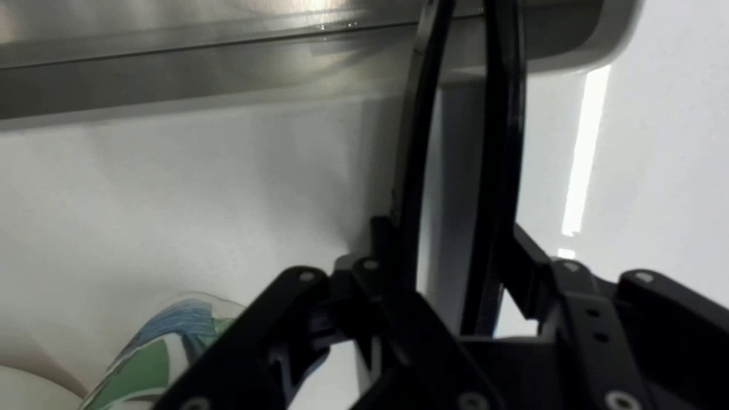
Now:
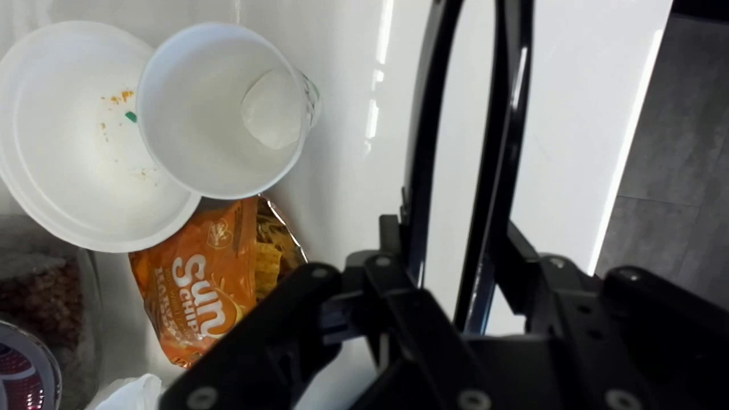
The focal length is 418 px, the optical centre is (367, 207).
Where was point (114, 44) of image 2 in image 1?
out of view
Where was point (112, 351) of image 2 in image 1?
out of view
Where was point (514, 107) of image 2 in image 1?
moved
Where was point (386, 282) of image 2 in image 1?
on the gripper
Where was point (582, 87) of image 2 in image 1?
[682, 213]
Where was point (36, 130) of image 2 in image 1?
out of view
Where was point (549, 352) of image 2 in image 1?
on the gripper
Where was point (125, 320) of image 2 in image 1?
out of view
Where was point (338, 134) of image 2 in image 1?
hidden
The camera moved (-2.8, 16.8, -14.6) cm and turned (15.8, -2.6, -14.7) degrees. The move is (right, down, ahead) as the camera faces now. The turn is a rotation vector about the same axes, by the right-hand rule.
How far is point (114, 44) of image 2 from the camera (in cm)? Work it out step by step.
Same point in image 1: out of view, so can't triangulate
Depth ≈ 27.7 cm
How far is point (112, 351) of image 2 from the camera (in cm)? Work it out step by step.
Same point in image 1: out of view, so can't triangulate
Depth ≈ 39.6 cm
